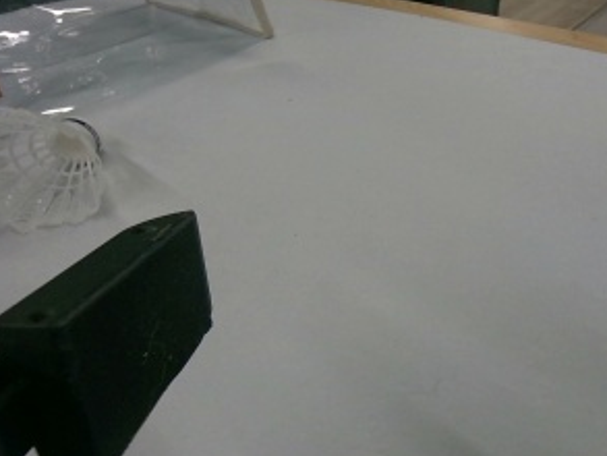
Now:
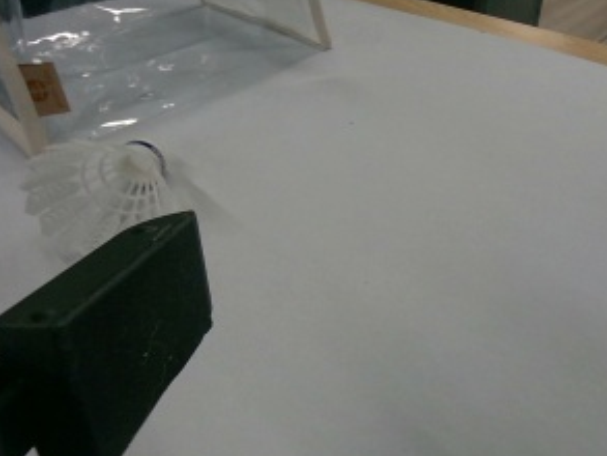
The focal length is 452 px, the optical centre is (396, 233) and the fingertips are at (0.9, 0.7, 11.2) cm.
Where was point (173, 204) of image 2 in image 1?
[108, 180]
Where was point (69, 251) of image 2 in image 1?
out of view
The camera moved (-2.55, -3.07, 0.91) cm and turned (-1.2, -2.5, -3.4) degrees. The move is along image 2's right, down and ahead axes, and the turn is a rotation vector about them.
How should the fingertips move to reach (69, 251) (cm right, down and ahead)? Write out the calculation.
Same point in image 1: out of view, so can't triangulate
Depth by eye: about 23.3 cm
Right of the camera: about -17.1 cm
Down from the camera: about 0.9 cm
From the fingertips = (right, down, depth) - fingertips = (-17.1, 0.9, 23.3) - (0.9, 0.7, 11.2) = (-18.0, 0.2, 12.1) cm
Between the fingers? no
